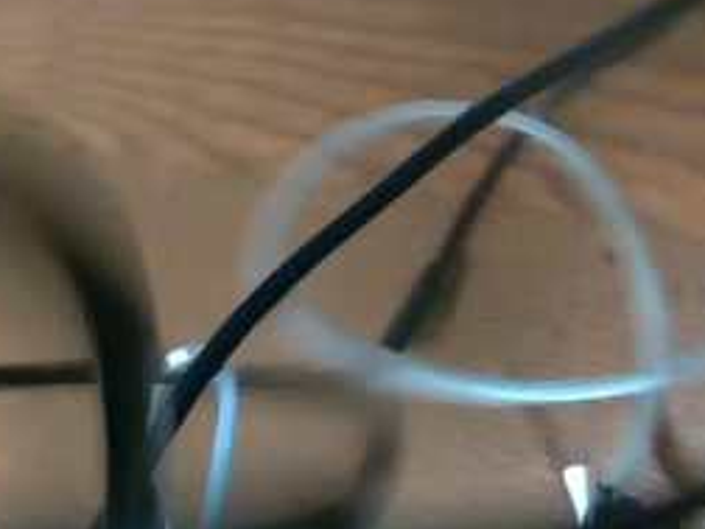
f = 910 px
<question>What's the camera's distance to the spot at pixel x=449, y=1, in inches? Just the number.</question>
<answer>13.0</answer>
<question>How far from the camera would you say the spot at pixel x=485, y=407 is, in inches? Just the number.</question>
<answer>11.8</answer>
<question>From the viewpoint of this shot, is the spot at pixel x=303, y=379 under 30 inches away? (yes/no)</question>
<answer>yes</answer>
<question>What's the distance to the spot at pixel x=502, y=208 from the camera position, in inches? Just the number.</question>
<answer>12.0</answer>
